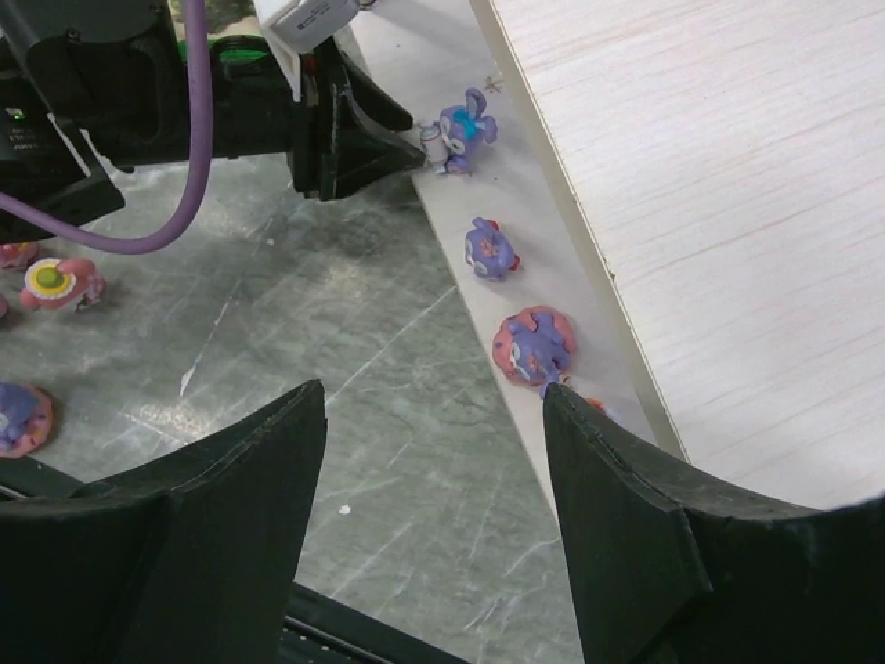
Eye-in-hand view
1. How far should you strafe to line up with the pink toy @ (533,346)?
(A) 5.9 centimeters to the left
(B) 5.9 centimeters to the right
(B)
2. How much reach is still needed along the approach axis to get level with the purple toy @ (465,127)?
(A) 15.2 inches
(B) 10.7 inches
(B)
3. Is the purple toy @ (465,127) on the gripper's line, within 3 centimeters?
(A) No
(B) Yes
(A)
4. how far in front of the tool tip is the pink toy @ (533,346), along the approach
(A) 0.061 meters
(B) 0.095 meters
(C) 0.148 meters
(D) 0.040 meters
(C)
